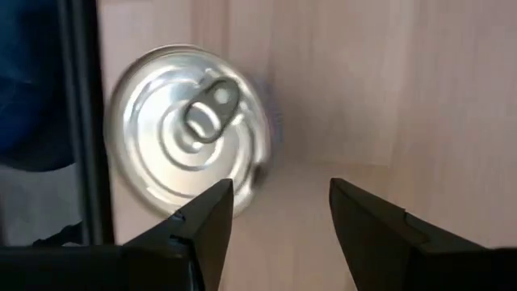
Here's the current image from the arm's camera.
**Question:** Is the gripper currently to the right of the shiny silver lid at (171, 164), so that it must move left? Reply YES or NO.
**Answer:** YES

